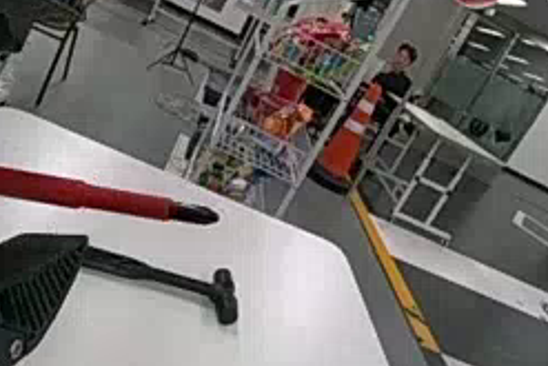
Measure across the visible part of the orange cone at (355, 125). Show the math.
True span ≈ 82.8 cm
Edge pixels: (325, 187), (377, 84)
Span in the image = √((377 − 325)² + (187 − 84)²) = 115 px
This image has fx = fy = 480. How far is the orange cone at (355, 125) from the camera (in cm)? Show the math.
Depth = focal length × true span / span in the image = 480 × 82.8 / 115 = 345.6 cm
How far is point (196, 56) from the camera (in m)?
5.304
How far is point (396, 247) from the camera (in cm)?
297.6
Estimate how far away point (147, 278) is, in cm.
50.4
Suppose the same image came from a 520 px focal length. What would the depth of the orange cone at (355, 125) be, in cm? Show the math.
Depth = focal length × true span / span in the image = 520 × 82.8 / 115 = 374.4 cm
